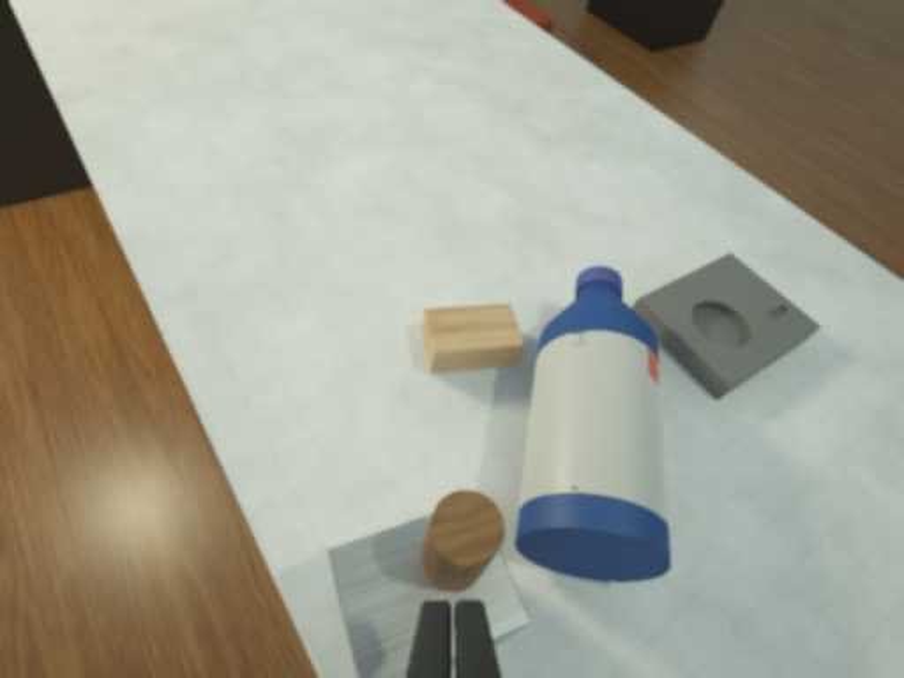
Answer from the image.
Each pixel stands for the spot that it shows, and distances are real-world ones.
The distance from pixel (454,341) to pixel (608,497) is 5.1 inches.
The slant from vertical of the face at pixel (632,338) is 76 degrees.
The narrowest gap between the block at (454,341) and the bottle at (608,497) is 0.3 inches.
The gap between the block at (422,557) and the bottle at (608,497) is 0.7 inches.
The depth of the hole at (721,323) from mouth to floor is 0.3 inches.
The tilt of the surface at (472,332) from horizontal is 0 degrees.
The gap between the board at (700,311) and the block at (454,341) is 3.7 inches.
